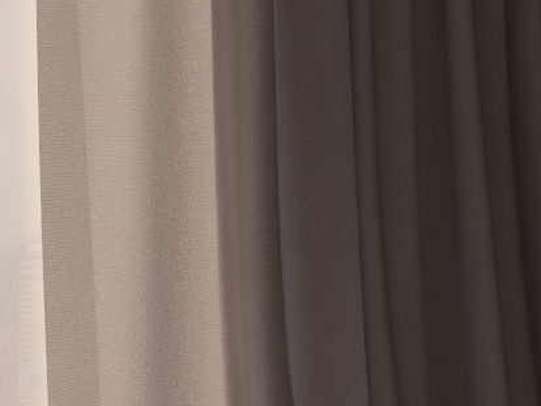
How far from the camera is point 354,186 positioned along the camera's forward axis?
174 cm

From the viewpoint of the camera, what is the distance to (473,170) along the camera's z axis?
1.81 m

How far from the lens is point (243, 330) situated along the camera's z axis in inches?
63.3

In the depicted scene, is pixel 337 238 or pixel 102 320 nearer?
pixel 102 320

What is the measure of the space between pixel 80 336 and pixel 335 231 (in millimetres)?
398

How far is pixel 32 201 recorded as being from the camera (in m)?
1.57

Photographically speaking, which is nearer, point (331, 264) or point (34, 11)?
point (34, 11)

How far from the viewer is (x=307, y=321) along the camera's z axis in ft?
5.59

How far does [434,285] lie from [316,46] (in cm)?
45

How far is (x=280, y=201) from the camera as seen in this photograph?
1700 millimetres

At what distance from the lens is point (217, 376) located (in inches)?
62.4

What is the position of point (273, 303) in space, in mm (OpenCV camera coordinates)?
(6, 138, 1589)

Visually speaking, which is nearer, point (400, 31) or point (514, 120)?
point (400, 31)

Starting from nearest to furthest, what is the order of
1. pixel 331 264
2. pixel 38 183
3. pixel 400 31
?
pixel 38 183
pixel 331 264
pixel 400 31

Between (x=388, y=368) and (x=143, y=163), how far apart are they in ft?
1.55

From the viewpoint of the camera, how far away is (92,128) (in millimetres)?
1585

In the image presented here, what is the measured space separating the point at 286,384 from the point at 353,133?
15.9 inches

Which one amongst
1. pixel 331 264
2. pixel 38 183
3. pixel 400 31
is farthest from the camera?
pixel 400 31

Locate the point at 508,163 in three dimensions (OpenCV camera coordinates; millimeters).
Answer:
(405, -66, 1922)

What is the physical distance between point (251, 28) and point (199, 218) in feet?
0.92

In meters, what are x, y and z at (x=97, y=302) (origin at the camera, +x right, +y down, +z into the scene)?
(-0.23, 0.13, 1.58)

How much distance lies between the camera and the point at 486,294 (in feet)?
5.83

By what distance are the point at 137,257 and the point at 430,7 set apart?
70cm
